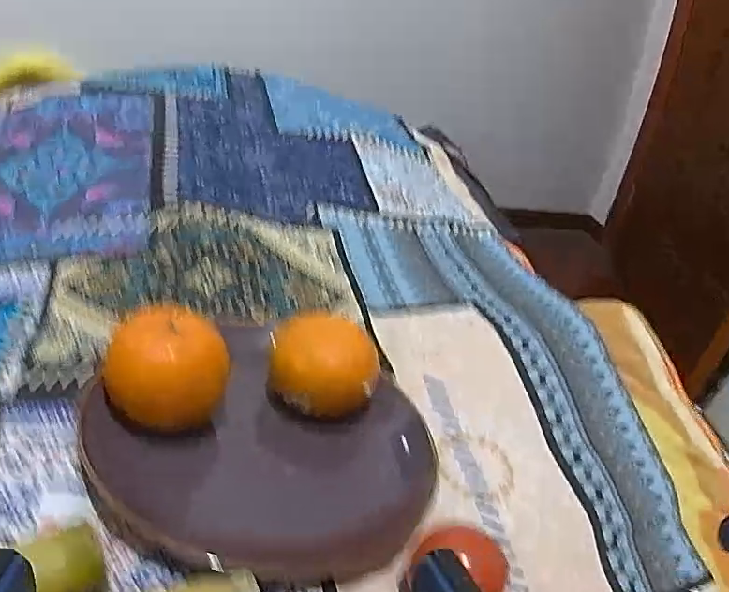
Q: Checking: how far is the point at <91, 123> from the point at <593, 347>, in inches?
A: ~20.3 in.
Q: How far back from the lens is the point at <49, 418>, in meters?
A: ~0.269 m.
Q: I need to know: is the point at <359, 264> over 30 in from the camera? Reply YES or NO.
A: NO.
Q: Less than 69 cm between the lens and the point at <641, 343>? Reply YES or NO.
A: YES.
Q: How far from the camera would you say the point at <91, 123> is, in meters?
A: ~0.536 m.
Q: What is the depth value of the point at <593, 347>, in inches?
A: ~16.6 in.
